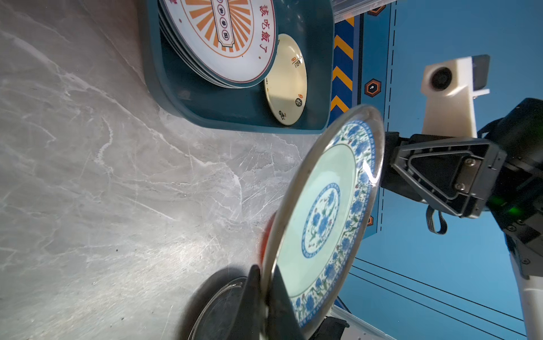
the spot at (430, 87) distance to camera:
8 in.
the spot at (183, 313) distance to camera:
11 in.
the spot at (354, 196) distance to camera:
7 in.
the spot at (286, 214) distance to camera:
3 in.
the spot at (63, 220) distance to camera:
7 in.
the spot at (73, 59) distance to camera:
6 in.
